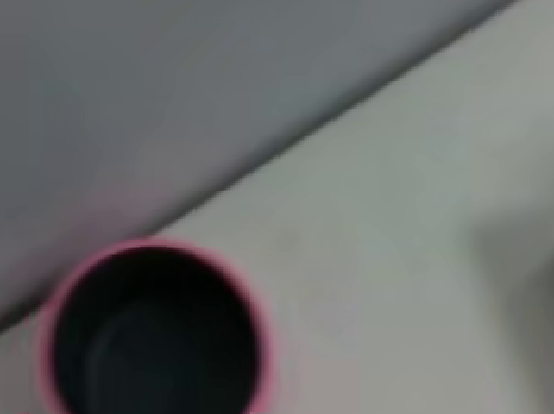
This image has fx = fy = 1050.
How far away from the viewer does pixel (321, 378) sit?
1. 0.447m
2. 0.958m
1

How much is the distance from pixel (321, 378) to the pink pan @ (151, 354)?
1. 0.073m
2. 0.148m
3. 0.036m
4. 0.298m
1

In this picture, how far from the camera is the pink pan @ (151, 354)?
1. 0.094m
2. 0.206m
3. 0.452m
3

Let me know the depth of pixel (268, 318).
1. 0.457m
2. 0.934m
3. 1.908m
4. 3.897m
1

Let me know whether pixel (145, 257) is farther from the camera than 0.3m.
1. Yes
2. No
1

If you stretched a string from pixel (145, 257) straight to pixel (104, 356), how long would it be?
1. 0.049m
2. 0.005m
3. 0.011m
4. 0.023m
1

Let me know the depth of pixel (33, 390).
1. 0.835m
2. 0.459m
2

